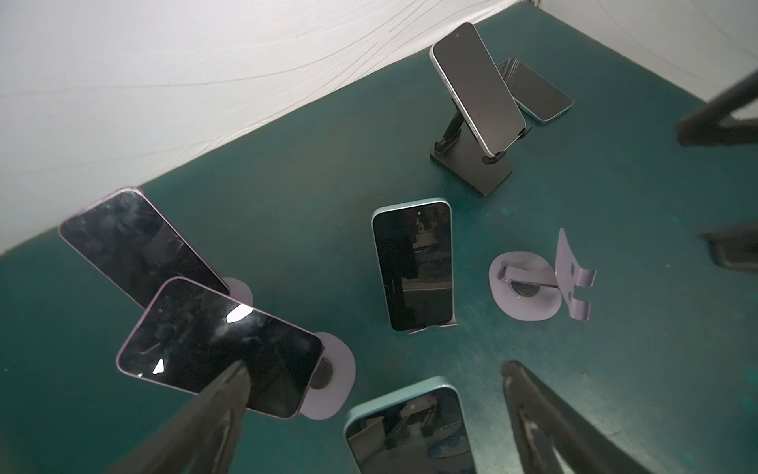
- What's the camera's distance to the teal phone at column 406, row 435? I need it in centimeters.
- Around 15.9 centimeters.
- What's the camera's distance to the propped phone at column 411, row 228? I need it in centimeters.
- Around 23.7 centimeters.
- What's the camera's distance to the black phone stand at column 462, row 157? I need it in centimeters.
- Around 42.5 centimeters.
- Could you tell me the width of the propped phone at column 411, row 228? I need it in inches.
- Somewhere near 2.8 inches.
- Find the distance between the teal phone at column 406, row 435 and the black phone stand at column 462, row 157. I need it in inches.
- Looks like 14.4 inches.
